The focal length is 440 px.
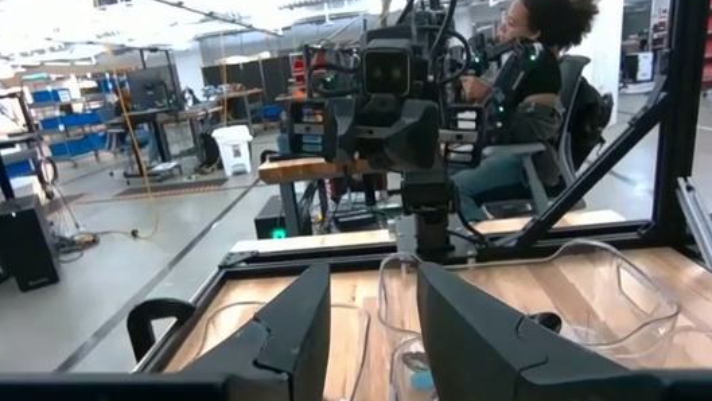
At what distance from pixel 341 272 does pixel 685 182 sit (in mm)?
540

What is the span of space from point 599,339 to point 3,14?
607.9 cm

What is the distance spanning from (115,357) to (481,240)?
2.010 m

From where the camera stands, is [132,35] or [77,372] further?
[132,35]

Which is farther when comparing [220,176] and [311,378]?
[220,176]

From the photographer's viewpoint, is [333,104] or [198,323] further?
[198,323]

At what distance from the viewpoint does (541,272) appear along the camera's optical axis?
0.665 metres

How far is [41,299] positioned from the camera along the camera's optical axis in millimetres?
2753

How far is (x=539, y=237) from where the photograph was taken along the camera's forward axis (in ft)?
2.333

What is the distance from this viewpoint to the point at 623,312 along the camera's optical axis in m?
0.546

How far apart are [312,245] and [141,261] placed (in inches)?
110.09

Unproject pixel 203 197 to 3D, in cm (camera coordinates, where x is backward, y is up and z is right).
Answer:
(-464.7, 3.6, -164.7)

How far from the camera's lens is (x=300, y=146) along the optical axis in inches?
17.25

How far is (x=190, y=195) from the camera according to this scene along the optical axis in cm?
477.5

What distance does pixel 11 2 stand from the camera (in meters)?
4.503

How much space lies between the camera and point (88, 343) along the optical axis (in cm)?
217.4

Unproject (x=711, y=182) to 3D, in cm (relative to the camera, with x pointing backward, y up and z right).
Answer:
(-317.3, 12.8, 251.9)

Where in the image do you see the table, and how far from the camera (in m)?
[517, 285], 0.637 m
